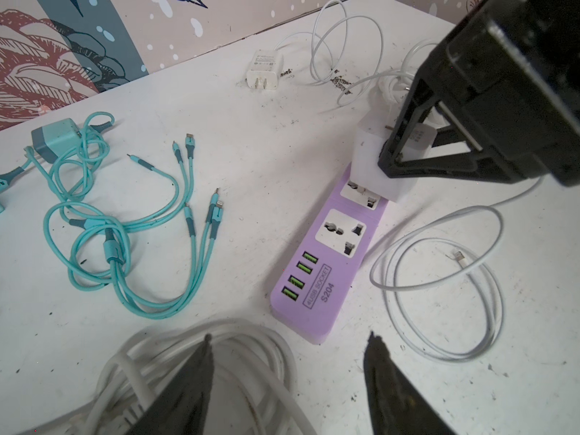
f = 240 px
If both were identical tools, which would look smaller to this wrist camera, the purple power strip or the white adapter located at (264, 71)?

the white adapter

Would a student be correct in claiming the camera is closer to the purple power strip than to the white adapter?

yes

